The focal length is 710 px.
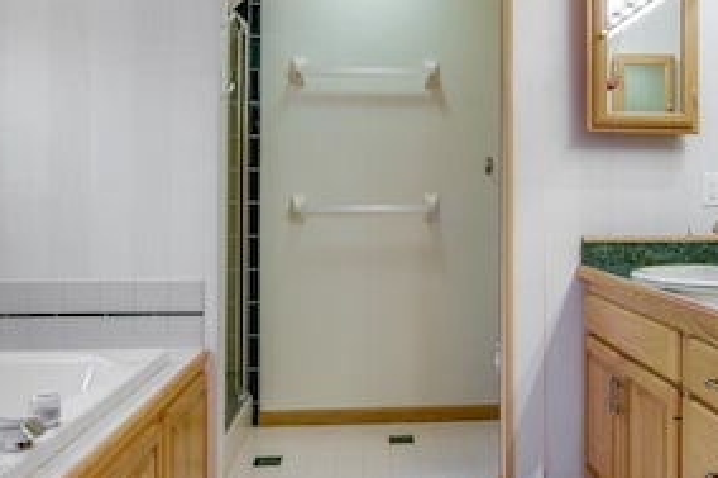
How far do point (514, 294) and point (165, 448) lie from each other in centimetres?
117

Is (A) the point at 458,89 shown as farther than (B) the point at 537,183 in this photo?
Yes

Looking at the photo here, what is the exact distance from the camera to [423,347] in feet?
10.9

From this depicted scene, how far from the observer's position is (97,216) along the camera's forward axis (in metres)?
2.47

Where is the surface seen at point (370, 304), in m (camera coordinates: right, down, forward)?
(0.07, 0.30, 3.31)

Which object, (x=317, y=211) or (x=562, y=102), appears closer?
(x=562, y=102)

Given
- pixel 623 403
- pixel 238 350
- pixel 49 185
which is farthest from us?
pixel 238 350

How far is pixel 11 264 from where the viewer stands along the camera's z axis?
2490mm

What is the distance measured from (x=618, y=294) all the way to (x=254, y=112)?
6.23 ft

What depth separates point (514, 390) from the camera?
2427mm

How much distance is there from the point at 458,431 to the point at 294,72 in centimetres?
178

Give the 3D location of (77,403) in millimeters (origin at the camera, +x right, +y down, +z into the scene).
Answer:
(-632, 372, 1782)

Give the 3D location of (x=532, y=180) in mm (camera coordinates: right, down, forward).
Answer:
(606, -202, 2365)

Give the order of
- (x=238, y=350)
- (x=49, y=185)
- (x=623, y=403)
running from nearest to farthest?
(x=623, y=403)
(x=49, y=185)
(x=238, y=350)

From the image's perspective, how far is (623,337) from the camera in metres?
2.01

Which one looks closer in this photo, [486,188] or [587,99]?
[587,99]

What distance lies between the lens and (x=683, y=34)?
2232mm

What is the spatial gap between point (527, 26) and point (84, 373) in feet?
5.73

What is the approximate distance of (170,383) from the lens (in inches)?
83.7

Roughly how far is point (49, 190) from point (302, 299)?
1.21m

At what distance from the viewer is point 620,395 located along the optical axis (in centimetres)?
203

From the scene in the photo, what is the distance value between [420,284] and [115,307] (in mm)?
1356

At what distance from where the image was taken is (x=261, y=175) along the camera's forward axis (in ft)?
10.8
